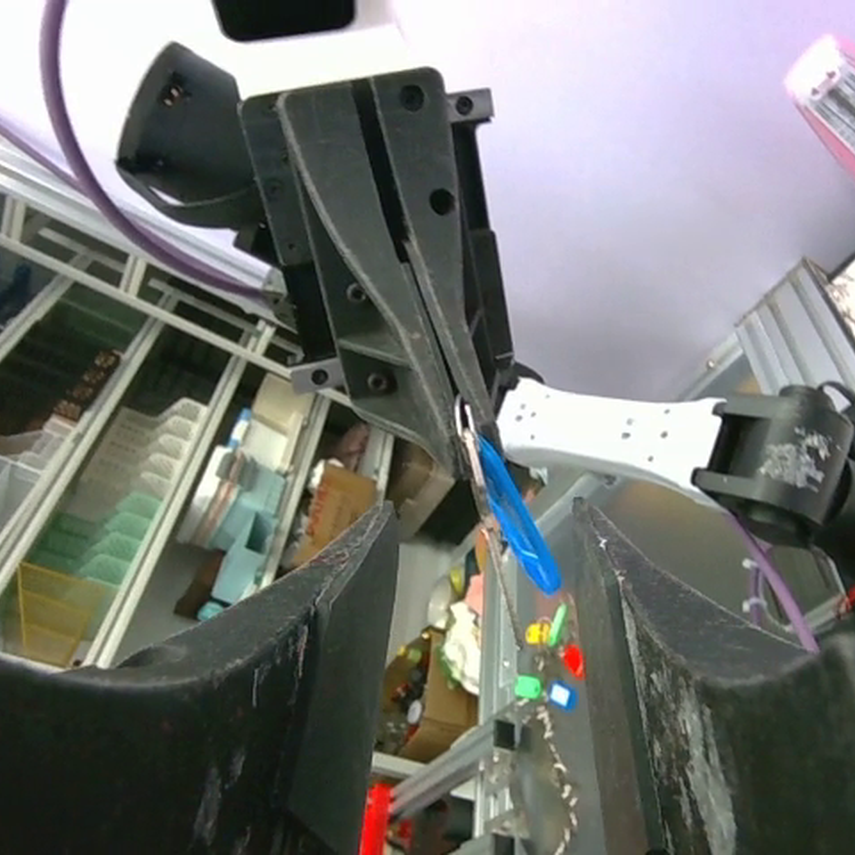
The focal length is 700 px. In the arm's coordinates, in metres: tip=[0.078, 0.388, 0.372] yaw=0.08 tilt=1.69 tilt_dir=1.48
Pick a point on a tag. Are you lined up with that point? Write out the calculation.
Tag: at (519, 519)
Going straight down, the gripper lands: right of the image
Offset right in the image ~ -0.013 m
Offset up in the image ~ 0.023 m
Image right, in the arm's axes = (cos(yaw), sin(yaw)) = (cos(0.08), sin(0.08)) = (0.997, 0.080)
Image up, in the arm's axes = (-sin(yaw), cos(yaw)) = (-0.080, 0.997)
Move = offset right * image right + offset up * image up = -0.013 * (0.997, 0.080) + 0.023 * (-0.080, 0.997) = (-0.015, 0.022) m
Goal = tip + move = (0.078, 0.388) + (-0.015, 0.022) = (0.063, 0.410) m
Length of the move = sqrt((-0.015)**2 + 0.022**2) = 0.027 m
Lined up (within 0.02 m)? 0.027 >= 0.02, so no
